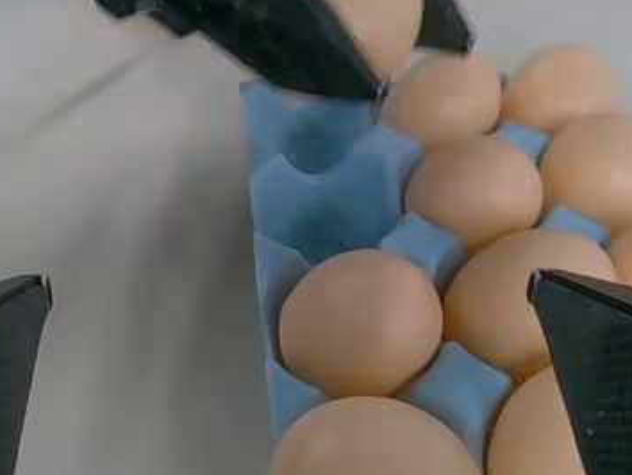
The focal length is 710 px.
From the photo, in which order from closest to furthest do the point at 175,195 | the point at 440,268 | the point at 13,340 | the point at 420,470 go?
the point at 13,340 → the point at 420,470 → the point at 440,268 → the point at 175,195

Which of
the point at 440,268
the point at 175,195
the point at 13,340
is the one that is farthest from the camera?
the point at 175,195

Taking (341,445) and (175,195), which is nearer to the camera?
(341,445)

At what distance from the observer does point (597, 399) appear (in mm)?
88

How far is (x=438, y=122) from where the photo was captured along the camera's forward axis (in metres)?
0.242

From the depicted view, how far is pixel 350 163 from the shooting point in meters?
0.232

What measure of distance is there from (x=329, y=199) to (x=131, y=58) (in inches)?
5.59

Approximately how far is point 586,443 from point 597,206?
0.475 feet

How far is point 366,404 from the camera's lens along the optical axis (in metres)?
0.153

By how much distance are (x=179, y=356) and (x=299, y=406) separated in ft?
0.215

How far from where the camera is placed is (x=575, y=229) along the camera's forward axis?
0.213m

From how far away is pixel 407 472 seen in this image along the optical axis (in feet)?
0.457

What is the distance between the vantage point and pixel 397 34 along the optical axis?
0.649 ft

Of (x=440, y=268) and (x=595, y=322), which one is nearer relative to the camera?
(x=595, y=322)

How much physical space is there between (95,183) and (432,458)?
0.565 feet

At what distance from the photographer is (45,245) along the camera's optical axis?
9.35 inches

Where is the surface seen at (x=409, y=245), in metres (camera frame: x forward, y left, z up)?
(0.201, -0.026, -0.002)

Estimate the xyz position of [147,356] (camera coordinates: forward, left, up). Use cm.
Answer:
(21.4, 5.2, -3.7)

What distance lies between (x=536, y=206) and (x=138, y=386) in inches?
5.08

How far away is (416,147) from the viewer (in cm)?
23.5

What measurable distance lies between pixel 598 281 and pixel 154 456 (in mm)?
137

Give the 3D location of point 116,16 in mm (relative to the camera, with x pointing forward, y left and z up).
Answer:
(200, 58, 64)
